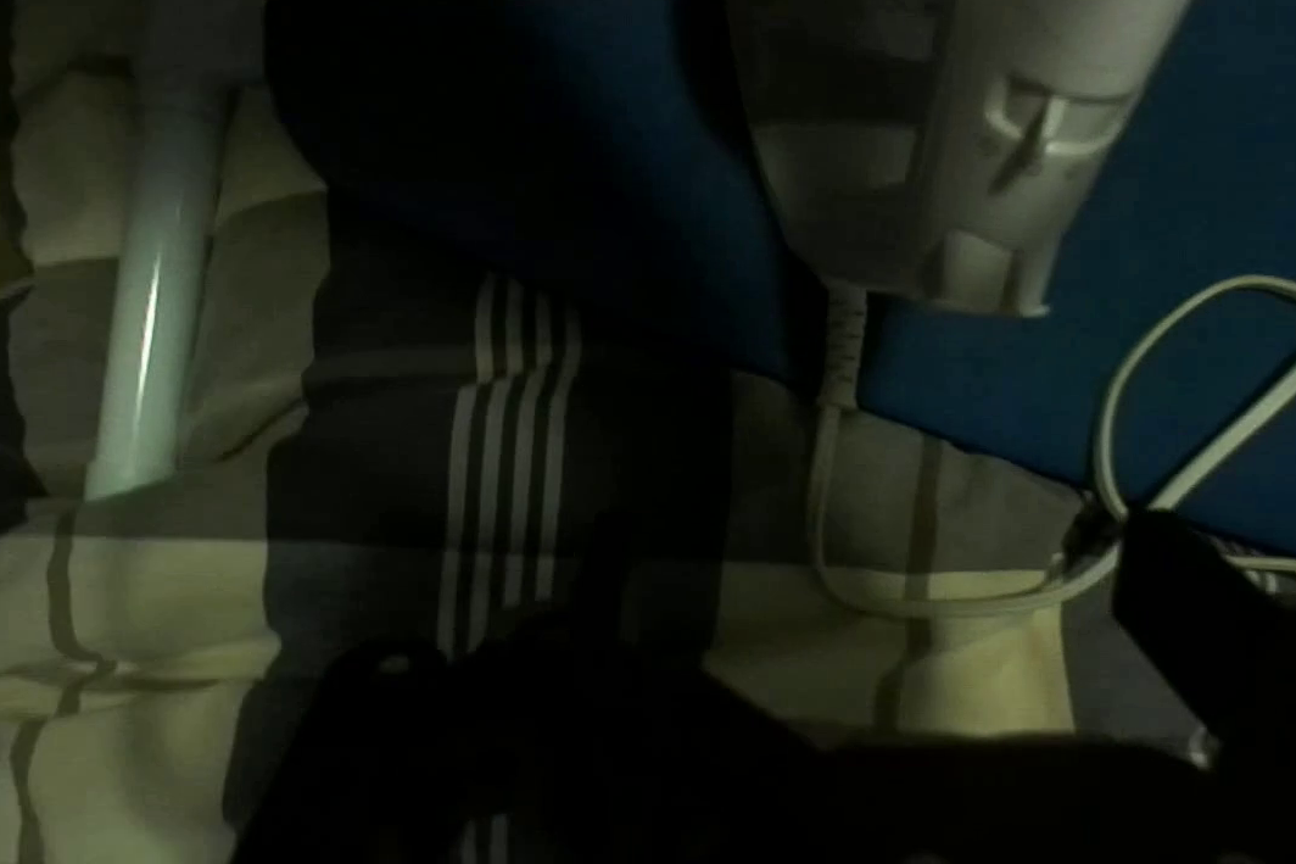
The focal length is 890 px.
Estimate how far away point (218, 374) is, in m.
0.325
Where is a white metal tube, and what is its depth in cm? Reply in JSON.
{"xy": [155, 286], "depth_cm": 32.8}
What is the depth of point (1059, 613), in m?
0.340
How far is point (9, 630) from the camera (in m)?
0.313
